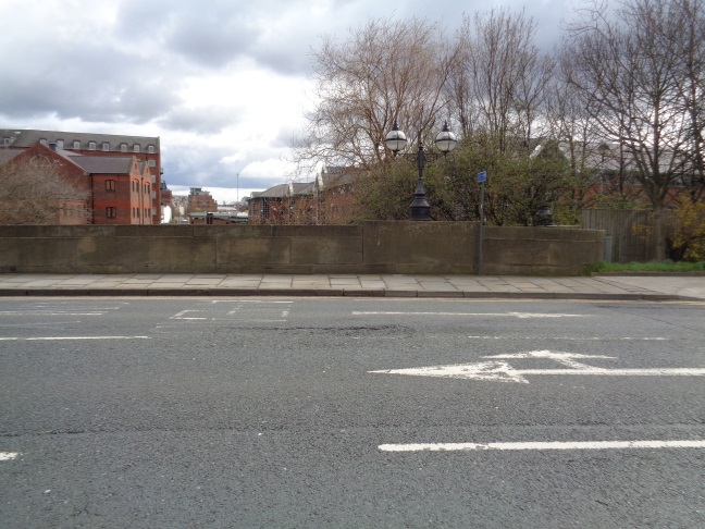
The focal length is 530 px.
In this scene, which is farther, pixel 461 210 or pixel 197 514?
pixel 461 210

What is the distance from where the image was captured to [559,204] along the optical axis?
1708 centimetres

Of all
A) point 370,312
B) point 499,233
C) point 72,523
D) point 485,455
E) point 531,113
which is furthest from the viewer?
point 531,113

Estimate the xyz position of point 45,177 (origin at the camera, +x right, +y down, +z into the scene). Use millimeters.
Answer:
(-16993, -4782, 29578)

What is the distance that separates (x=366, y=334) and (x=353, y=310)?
2119 millimetres

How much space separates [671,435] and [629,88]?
15.8m

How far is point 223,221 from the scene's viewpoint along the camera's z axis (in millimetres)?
79875

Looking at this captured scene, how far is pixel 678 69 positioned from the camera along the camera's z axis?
15.9m

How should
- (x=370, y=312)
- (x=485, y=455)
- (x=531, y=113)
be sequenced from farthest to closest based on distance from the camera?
(x=531, y=113), (x=370, y=312), (x=485, y=455)

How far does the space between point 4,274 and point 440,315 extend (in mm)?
11435

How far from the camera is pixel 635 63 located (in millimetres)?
16562

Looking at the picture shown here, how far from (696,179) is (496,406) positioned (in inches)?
647

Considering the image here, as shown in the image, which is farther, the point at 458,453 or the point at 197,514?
the point at 458,453

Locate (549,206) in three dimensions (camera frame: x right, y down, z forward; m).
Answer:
(6.03, -1.78, 16.33)

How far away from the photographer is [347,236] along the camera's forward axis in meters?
14.4

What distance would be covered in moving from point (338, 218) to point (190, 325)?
15603mm

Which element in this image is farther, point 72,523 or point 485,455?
point 485,455

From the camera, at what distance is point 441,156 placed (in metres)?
17.3

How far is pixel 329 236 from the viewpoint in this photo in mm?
14391

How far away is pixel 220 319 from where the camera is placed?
8672mm

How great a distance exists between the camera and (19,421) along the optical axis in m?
4.21

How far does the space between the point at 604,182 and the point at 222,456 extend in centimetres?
2369

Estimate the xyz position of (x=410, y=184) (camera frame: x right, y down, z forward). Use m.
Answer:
(1.80, -2.47, 16.55)
